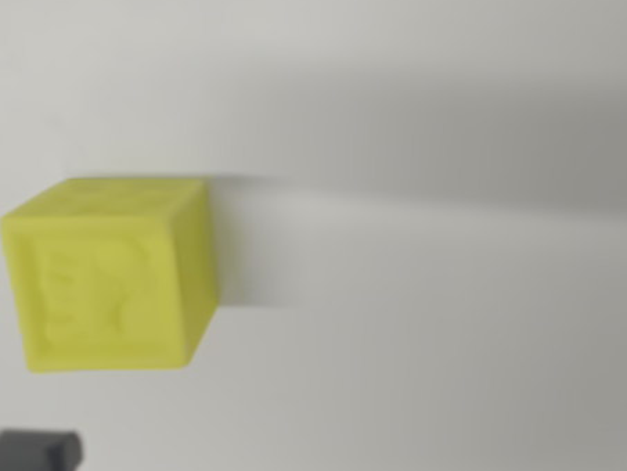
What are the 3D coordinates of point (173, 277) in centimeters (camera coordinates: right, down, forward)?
(-4.4, 1.3, 22.6)

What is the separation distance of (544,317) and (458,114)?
8.7 centimetres

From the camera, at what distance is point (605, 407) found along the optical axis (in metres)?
0.28

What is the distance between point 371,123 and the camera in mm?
259

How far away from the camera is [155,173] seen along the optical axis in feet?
0.89

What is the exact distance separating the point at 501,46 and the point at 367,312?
11.1cm

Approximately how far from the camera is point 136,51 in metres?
0.26

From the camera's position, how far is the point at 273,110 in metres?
0.26

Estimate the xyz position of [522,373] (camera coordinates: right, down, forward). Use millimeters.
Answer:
(85, 56, 277)

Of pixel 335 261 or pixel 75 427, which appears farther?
pixel 75 427

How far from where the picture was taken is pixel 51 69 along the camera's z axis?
0.870ft

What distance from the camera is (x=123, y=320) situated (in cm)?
22.9

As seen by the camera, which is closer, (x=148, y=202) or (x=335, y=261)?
(x=148, y=202)

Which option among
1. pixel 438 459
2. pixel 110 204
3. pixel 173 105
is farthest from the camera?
pixel 438 459

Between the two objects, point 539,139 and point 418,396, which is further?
point 418,396

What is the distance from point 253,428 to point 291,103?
0.440 feet

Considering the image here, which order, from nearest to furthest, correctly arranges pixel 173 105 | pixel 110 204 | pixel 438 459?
1. pixel 110 204
2. pixel 173 105
3. pixel 438 459

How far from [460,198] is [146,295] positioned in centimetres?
11.9

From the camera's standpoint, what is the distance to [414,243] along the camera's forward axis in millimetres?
268

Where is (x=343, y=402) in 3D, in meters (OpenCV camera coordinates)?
(0.013, 0.069, 0.287)

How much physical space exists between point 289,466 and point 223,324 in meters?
0.07

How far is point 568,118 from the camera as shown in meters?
0.25

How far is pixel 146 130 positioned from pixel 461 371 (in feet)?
0.51
